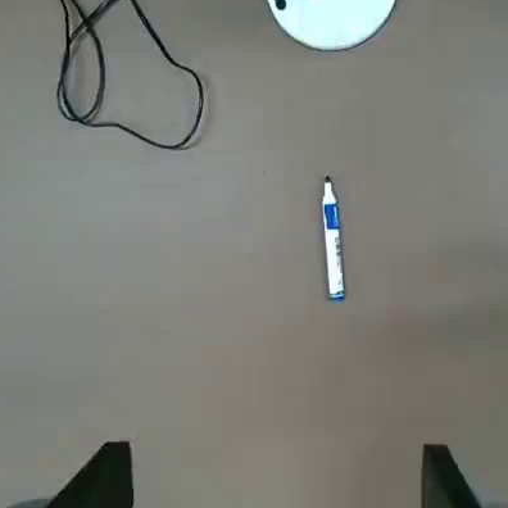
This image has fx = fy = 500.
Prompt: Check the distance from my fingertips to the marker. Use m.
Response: 0.416 m.

